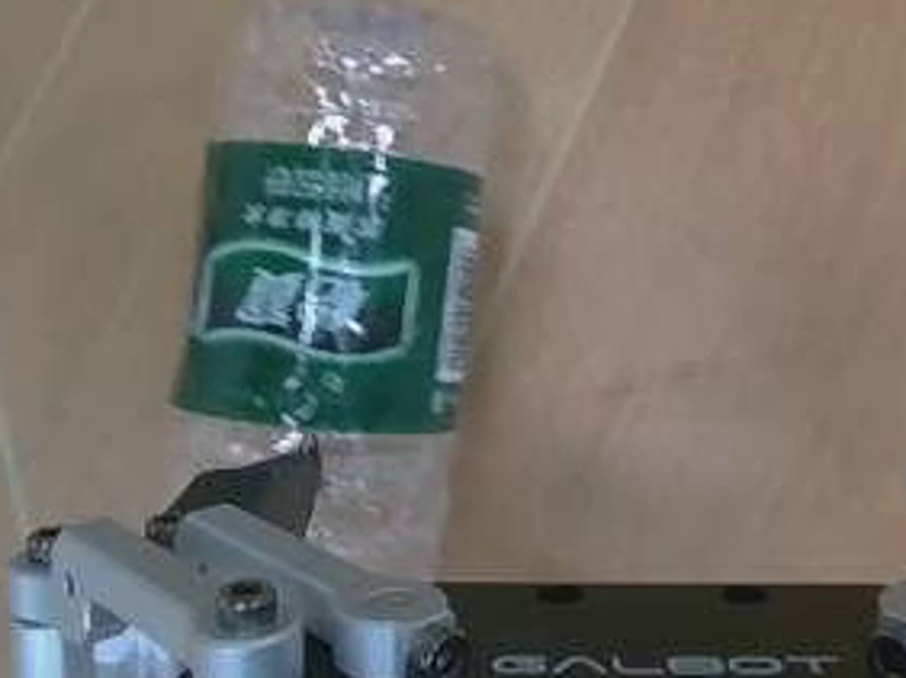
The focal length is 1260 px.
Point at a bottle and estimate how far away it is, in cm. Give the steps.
Pixel: (358, 104)
Endpoints: (200, 261), (470, 299)
Apparent span = √((470 − 200)² + (299 − 261)²) = 273 px
Real span ≈ 5.5 cm
Distance from the camera = focal length × real span ÷ apparent span = 1260 × 5.5 ÷ 273 = 25.4 cm
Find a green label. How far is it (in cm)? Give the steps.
Pixel: (335, 258)
Endpoints: (197, 272), (471, 306)
Apparent span = √((471 − 197)² + (306 − 272)²) = 276 px
Real span ≈ 5.5 cm
Distance from the camera = focal length × real span ÷ apparent span = 1260 × 5.5 ÷ 276 = 25.1 cm
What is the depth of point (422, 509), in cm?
25.5
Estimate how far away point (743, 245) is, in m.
0.294
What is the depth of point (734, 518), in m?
0.278
